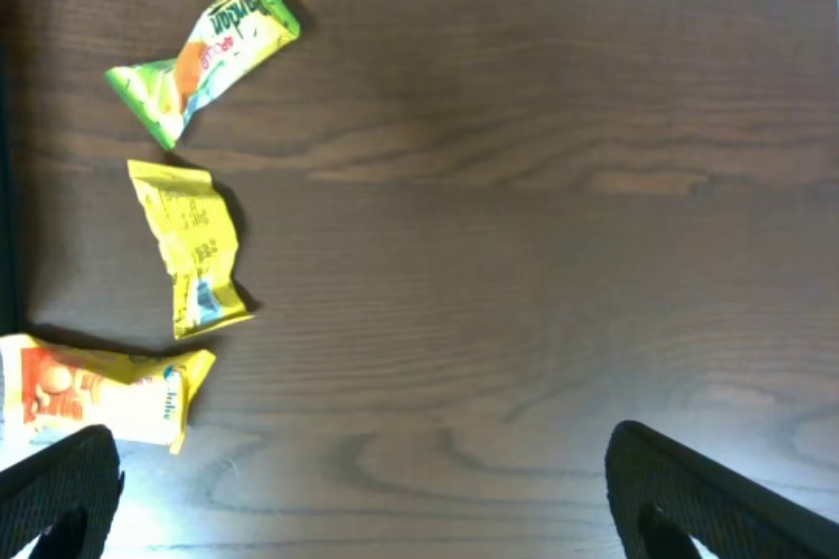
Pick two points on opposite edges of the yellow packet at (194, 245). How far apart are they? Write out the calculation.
True size: about 10.5 cm
Opposite edges: (173, 168), (216, 326)
Size in the image = sqrt((216 - 173)^2 + (326 - 168)^2) = 164 px
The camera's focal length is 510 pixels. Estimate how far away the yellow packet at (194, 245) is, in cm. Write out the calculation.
Distance = focal length * true size / size in the image = 510 * 10.5 / 164 = 32.7 cm
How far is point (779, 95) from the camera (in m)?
0.447
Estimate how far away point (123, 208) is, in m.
0.328
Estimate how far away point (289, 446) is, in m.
0.346
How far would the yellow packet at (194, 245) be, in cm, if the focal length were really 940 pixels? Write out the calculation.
Distance = focal length * true size / size in the image = 940 * 10.5 / 164 = 60.2 cm
